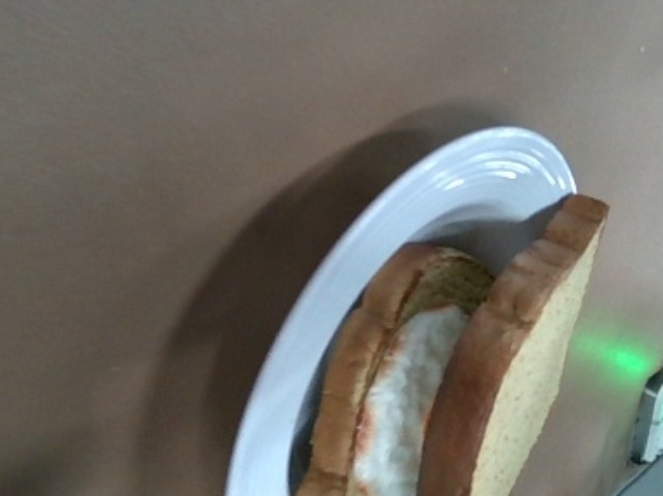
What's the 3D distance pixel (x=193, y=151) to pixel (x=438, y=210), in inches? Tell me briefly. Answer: As the crow flies, pixel (x=193, y=151) to pixel (x=438, y=210) is 3.4in.
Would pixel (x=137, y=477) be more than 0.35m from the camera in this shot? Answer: no
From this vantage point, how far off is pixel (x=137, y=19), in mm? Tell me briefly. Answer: Measured from the camera, pixel (x=137, y=19) is 168mm away.
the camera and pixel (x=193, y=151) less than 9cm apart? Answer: no
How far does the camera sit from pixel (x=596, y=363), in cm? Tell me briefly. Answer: From where the picture was taken, pixel (x=596, y=363) is about 54.4cm away.
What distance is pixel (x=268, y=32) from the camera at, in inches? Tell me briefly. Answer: The distance between the lens and pixel (x=268, y=32) is 7.7in.
